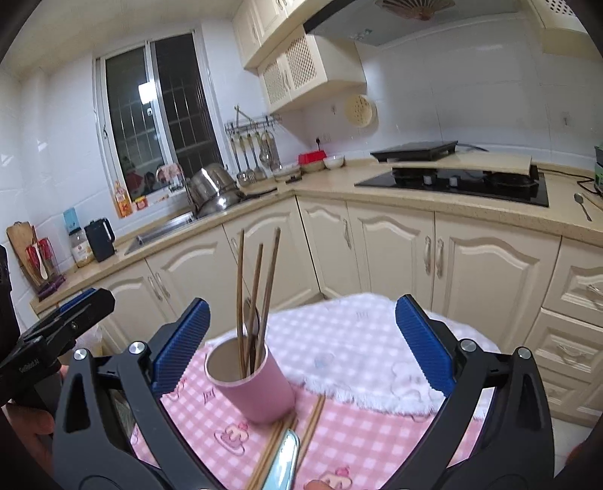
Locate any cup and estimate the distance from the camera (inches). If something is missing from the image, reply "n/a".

(256, 388), 8 inches

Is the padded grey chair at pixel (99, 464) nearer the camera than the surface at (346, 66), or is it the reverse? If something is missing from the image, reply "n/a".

n/a

